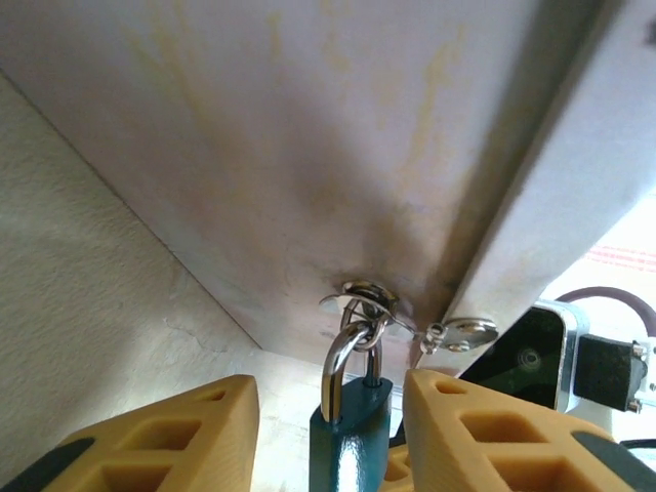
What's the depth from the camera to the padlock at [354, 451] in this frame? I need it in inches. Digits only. 3.3
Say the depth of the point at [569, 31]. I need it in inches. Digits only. 1.2
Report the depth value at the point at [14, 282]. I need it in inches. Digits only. 2.6
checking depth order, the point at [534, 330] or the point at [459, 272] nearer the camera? point at [459, 272]
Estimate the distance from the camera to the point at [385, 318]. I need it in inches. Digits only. 3.2
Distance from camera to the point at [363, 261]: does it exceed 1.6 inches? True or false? True.
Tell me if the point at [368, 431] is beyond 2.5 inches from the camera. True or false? True.
